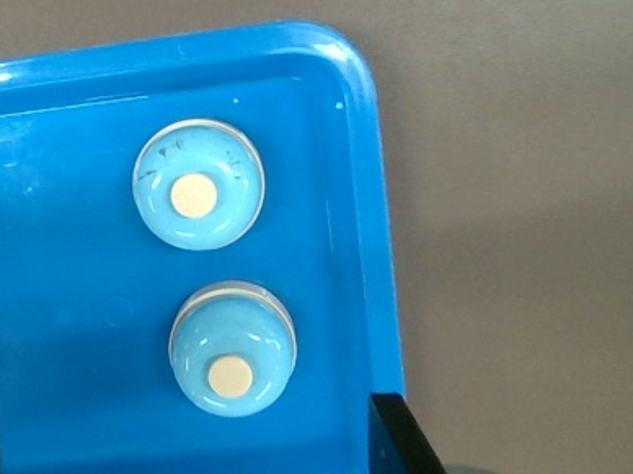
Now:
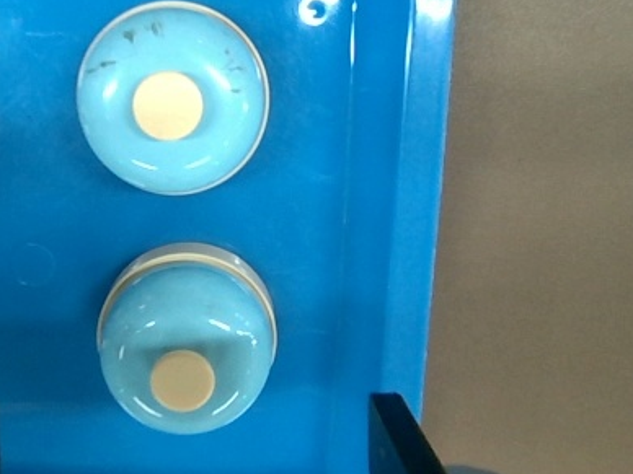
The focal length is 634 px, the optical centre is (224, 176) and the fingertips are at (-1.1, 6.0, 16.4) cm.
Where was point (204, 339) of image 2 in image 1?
[242, 347]
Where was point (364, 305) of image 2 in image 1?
[354, 308]
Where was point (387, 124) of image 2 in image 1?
[345, 184]
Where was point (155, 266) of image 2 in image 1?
[203, 300]
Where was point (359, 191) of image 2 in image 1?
[337, 229]
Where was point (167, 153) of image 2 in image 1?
[199, 224]
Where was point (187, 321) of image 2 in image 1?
[229, 336]
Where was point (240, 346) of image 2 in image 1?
[269, 349]
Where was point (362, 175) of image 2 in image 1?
[337, 218]
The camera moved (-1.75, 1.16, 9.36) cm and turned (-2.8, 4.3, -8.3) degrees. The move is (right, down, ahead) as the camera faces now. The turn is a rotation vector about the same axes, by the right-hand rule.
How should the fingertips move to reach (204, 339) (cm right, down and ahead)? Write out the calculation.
Same point in image 1: (242, 347)
Lens distortion: small
Without the rotation = (242, 347) rotated by (2.8, -4.3, 8.3) degrees = (172, 312)
Shift in x = 172 − 204 = -32 px
Pixels from centre = 172 − 224 = -52 px
Depth = (focal length × move right − pixels from centre × move ahead) / shift = (634 × (-1.75) − (-52) × 9.36) / (-32) = (-1109.5 − (-486.72)) / (-32) = -622.78 / (-32) = 19.5 cm
Right of the camera = (x − centre x) × depth / focal length = (204 − 224) × 19.5 / 634 = -0.6 cm
Down from the camera = (y − centre y) × depth / focal length = (339 − 176) × 19.5 / 634 = 5.0 cm
Offset = (right, down, depth) − fingertips = (-0.6, 5.0, 19.5) − (-1.1, 6.0, 16.4) = (0.5, -1.0, 3.1) cm
Would the fingertips close on that exact spot? no
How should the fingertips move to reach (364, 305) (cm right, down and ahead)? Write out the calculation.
Same point in image 1: (354, 308)
Lens distortion: small
Without the rotation = (354, 308) rotated by (2.8, -4.3, 8.3) degrees = (287, 288)
Shift in x = 287 − 364 = -77 px
Pixels from centre = 287 − 224 = 63 px
Depth = (focal length × move right − pixels from centre × move ahead) / shift = (634 × (-1.75) − 63 × 9.36) / (-77) = (-1109.5 − 589.68) / (-77) = -1699.18 / (-77) = 22.1 cm
Right of the camera = (x − centre x) × depth / focal length = (364 − 224) × 22.1 / 634 = 4.9 cm
Down from the camera = (y − centre y) × depth / focal length = (305 − 176) × 22.1 / 634 = 4.5 cm
Offset = (right, down, depth) − fingertips = (4.9, 4.5, 22.1) − (-1.1, 6.0, 16.4) = (6.0, -1.5, 5.7) cm
Would the fingertips close on that exact spot? no
